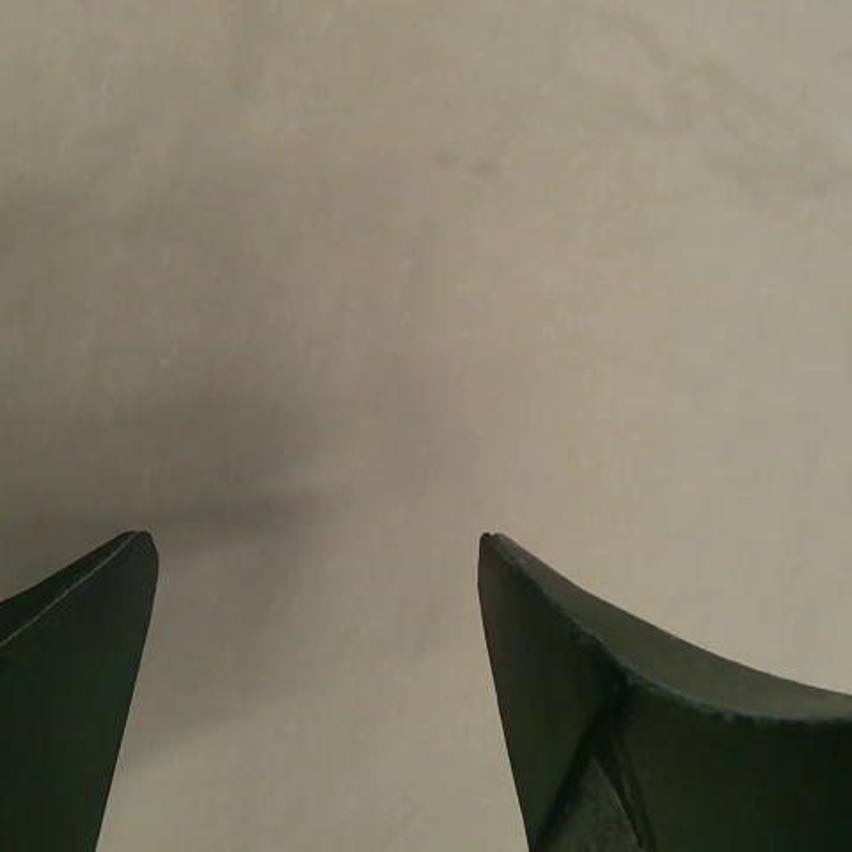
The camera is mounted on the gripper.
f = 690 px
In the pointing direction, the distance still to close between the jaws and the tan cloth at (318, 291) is 66 mm.
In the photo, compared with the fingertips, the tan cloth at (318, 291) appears higher.
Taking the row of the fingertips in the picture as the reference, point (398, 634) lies below it.
